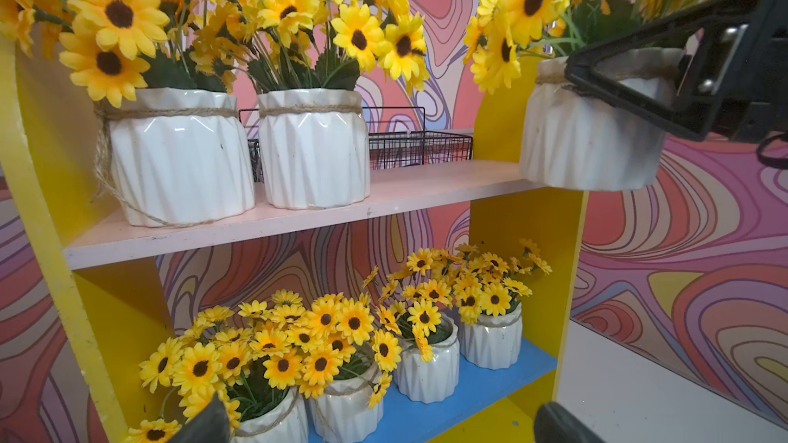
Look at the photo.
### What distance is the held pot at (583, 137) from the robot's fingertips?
0.208m.

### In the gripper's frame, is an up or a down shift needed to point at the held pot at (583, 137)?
Up.

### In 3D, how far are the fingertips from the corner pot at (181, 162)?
0.192m.

